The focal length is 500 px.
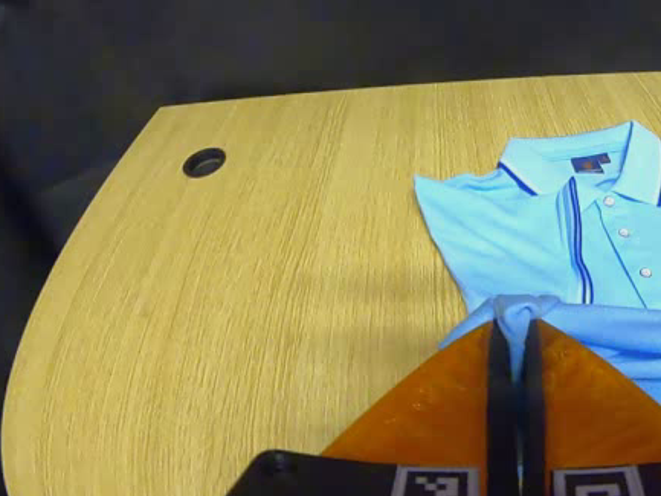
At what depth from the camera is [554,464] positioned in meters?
0.080

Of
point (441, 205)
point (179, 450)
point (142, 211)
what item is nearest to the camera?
point (179, 450)

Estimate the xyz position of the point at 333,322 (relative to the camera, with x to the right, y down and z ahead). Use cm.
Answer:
(0.0, 6.8, 39.3)

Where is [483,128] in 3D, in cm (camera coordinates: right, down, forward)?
(17.2, -15.3, 51.8)

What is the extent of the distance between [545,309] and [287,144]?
1.563 ft

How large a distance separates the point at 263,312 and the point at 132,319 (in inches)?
5.58

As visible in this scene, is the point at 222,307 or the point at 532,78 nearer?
the point at 222,307

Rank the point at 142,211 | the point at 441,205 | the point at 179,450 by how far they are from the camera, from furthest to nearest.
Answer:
the point at 142,211 > the point at 441,205 > the point at 179,450

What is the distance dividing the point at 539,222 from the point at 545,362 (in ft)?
1.011

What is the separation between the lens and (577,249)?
1.167ft

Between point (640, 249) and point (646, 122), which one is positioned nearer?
point (640, 249)

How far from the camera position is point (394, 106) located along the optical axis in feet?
1.936

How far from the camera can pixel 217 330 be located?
1.365 ft

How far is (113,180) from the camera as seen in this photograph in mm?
614

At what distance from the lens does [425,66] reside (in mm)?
563

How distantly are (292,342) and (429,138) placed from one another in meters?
0.302

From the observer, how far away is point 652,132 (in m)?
0.441

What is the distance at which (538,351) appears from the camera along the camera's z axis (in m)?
0.124

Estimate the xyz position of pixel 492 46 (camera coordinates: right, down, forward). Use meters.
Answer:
(0.187, -0.276, 0.518)

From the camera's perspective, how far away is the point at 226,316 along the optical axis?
16.68 inches

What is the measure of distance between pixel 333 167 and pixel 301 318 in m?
0.209

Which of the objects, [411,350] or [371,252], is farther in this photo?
[371,252]

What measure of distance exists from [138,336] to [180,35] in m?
0.416
